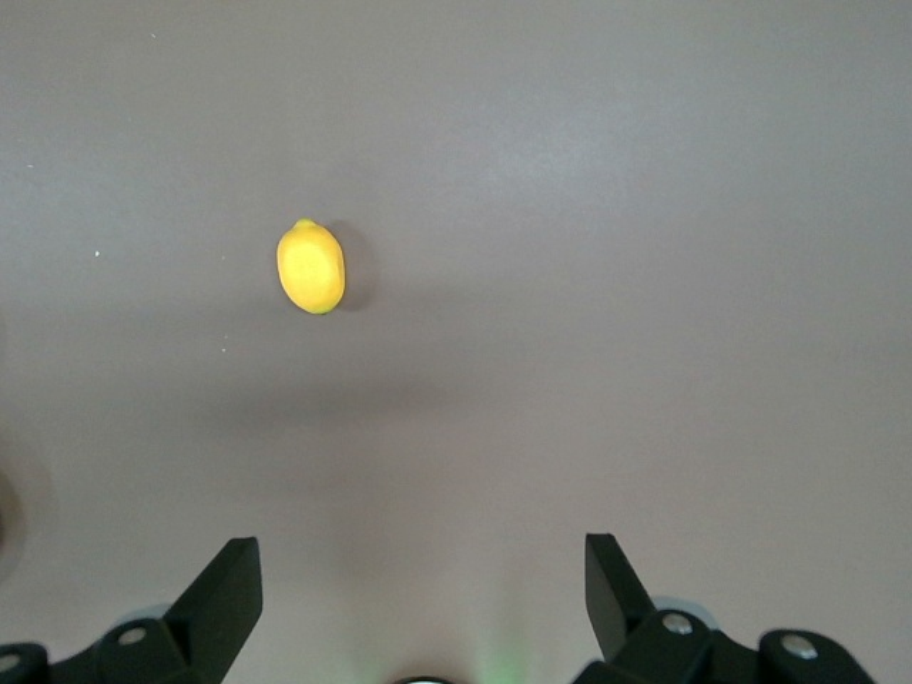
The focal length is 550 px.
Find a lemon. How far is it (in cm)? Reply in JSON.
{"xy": [308, 255], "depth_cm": 50.7}
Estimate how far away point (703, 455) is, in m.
0.60
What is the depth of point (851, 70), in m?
0.51
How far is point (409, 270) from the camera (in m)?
0.56
